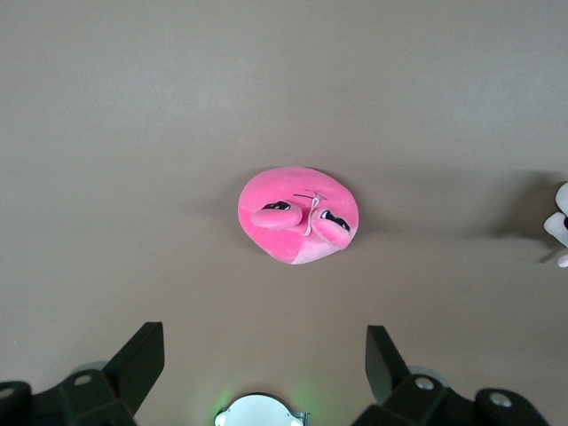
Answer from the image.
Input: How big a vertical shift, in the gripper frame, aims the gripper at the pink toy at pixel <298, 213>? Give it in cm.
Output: It's 4.3 centimetres up.
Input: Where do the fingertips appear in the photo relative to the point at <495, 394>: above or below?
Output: The fingertips appear above the point at <495, 394> in the photo.
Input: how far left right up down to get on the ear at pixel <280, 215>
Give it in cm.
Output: 0.3 centimetres right and 4.2 centimetres up to line up with the ear at pixel <280, 215>.
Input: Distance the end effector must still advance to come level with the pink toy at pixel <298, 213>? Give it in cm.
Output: 26.5 centimetres ahead.
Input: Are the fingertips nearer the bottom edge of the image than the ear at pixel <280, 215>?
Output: Yes.
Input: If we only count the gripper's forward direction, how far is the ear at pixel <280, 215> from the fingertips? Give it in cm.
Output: Close to 25.5 centimetres.
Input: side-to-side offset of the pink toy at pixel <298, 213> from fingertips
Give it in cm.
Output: 2.4 centimetres right or so.
